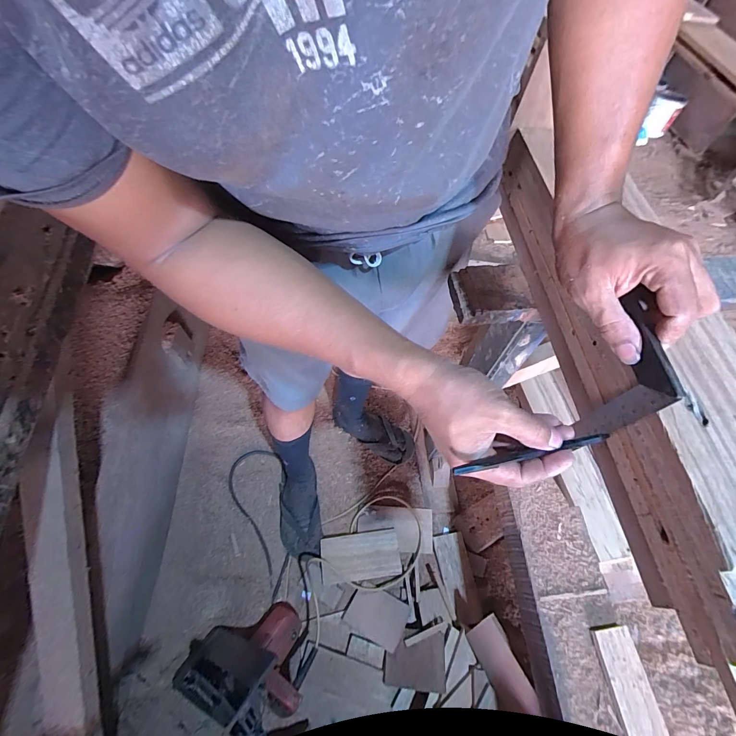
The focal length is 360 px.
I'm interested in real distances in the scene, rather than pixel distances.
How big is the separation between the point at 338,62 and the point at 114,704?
3.354 ft

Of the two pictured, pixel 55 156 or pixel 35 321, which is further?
pixel 35 321

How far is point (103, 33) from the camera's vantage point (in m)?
0.14

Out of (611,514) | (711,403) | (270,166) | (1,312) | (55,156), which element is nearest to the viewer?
(55,156)

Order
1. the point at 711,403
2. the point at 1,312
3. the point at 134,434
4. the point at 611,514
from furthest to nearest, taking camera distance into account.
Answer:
the point at 611,514 > the point at 134,434 > the point at 1,312 > the point at 711,403

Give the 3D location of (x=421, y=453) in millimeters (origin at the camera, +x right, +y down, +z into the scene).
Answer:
(161, 258, 1089)

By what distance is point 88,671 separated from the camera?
52.0 cm

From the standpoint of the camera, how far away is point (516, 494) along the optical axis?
0.74 m

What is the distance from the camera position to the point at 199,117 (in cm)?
18.7

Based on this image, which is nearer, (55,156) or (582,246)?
(55,156)

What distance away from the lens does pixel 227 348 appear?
3.876 feet

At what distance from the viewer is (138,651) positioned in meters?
0.74

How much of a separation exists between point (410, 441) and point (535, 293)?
2.282 ft

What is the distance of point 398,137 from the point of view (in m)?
0.22

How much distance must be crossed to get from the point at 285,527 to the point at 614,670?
73.8 cm

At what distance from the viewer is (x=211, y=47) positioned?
156mm

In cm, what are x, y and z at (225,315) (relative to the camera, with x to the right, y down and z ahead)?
(-12.2, -4.5, 31.0)

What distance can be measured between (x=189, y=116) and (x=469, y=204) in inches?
12.63

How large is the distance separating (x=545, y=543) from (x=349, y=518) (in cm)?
50.1

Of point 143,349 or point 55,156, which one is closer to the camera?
point 55,156

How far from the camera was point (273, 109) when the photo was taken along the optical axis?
8.07 inches

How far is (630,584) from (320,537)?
782 mm

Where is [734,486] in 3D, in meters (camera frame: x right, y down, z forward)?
(0.260, 0.084, 0.257)
